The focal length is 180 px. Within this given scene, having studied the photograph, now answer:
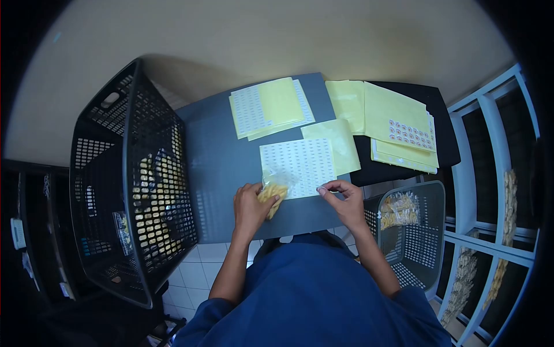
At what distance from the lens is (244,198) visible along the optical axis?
39.9cm

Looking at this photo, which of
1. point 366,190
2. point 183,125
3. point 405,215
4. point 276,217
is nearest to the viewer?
point 276,217

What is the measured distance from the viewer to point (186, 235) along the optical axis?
0.43 metres

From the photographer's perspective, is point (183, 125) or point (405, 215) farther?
point (405, 215)

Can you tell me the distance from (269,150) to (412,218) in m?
0.86

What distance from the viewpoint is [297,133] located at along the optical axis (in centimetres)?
49.9

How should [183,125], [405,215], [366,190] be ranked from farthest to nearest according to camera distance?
[366,190] → [405,215] → [183,125]

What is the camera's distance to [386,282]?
29.7 centimetres

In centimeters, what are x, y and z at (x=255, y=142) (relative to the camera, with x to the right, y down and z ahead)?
(-5.2, -12.2, 51.5)

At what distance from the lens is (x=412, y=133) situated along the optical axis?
0.50m

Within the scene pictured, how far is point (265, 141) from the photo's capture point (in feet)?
1.68

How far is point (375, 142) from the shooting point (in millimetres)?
525

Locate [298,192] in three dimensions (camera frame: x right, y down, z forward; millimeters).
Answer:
(72, 23, 496)

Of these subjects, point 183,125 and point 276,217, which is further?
point 183,125

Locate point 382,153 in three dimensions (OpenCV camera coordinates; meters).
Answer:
(0.368, -0.102, 0.510)

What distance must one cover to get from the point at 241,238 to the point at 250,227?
0.108 feet

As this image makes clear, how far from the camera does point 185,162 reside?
0.54m

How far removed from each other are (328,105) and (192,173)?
47.7 cm

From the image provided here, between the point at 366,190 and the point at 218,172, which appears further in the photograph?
the point at 366,190

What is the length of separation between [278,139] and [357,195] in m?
0.28

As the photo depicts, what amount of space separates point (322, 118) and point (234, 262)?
0.45 m

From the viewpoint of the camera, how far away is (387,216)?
0.78 m

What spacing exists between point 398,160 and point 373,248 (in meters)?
0.35
